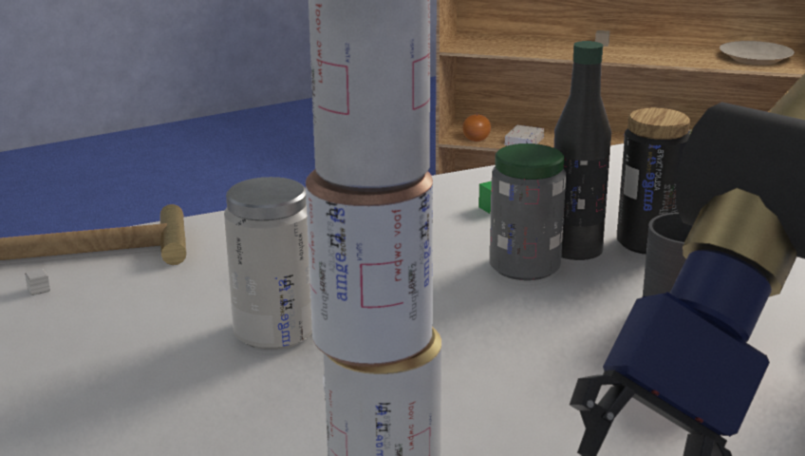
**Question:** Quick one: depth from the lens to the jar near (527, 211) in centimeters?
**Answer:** 112.3 centimeters

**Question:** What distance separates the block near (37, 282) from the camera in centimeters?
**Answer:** 113.4 centimeters

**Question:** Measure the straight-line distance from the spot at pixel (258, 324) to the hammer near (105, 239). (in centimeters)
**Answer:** 29.0 centimeters

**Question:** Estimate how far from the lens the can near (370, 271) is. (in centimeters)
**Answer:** 62.8 centimeters

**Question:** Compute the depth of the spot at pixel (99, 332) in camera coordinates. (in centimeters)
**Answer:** 106.6 centimeters

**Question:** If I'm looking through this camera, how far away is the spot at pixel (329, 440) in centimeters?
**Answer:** 70.7 centimeters

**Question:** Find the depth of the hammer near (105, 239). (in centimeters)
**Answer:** 121.9 centimeters

